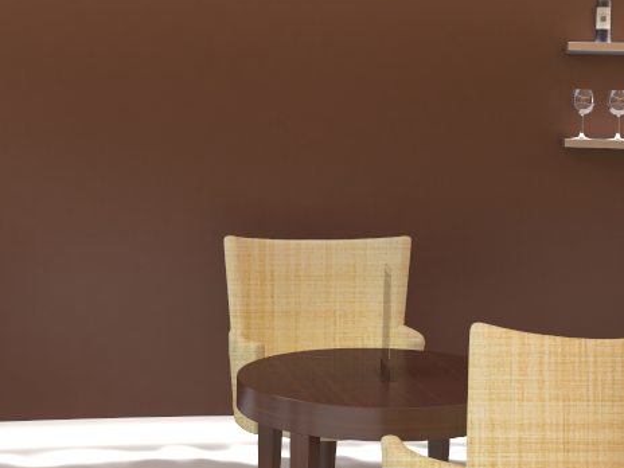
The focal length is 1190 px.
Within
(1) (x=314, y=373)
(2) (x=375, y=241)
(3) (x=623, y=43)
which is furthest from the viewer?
(3) (x=623, y=43)

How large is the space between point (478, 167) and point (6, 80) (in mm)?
2120

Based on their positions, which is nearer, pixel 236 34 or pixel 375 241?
pixel 375 241

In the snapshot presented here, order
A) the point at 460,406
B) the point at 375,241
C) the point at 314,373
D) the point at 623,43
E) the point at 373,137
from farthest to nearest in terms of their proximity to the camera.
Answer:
1. the point at 373,137
2. the point at 623,43
3. the point at 375,241
4. the point at 314,373
5. the point at 460,406

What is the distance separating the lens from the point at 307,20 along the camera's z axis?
538 cm

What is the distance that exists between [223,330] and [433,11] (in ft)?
5.70

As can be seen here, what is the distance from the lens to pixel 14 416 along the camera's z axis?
17.7 ft

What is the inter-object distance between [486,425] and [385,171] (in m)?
2.90

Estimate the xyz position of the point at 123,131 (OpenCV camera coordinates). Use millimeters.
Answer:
(-834, -458, 5346)

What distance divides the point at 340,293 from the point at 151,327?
1110 millimetres

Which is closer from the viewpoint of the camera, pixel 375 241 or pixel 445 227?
pixel 375 241

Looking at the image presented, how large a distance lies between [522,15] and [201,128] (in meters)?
1.54

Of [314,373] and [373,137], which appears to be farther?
[373,137]

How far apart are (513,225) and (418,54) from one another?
2.94 feet

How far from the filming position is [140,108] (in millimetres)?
5344

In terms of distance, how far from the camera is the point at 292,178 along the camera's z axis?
17.9ft

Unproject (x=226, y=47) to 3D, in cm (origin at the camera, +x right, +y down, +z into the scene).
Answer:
(-38, -84, 536)

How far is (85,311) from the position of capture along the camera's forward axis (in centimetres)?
539

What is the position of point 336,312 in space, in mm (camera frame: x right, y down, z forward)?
(100, 310, 4735)

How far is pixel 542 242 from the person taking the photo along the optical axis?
5432 mm

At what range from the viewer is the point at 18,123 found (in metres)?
5.27

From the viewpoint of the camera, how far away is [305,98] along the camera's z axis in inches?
213

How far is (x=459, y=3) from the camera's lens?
537cm
